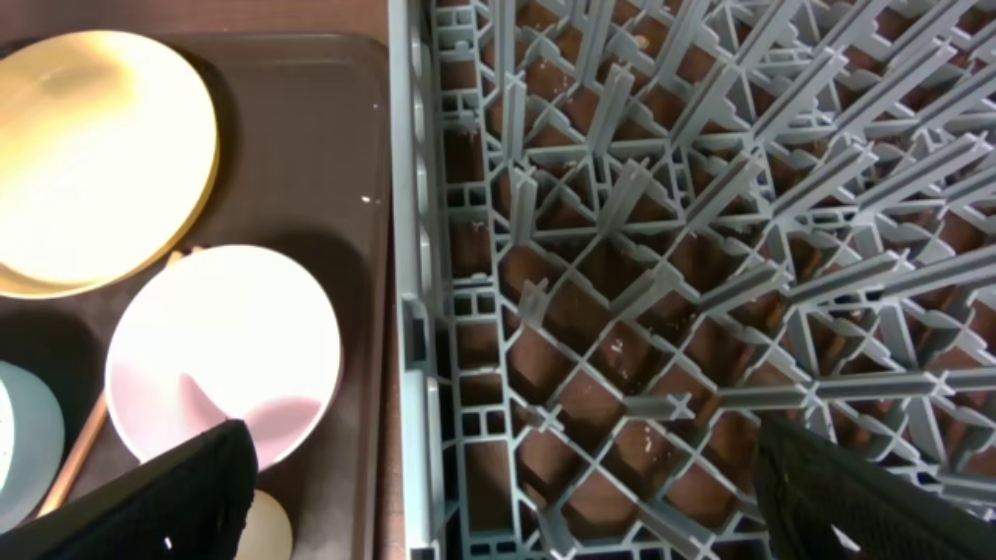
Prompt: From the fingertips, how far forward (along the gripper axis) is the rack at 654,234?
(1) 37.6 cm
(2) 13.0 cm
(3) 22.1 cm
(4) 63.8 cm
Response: (3) 22.1 cm

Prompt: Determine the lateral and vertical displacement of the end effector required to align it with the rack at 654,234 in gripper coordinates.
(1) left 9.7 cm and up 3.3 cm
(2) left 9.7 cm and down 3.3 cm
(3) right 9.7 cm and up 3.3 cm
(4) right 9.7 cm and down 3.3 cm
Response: (4) right 9.7 cm and down 3.3 cm

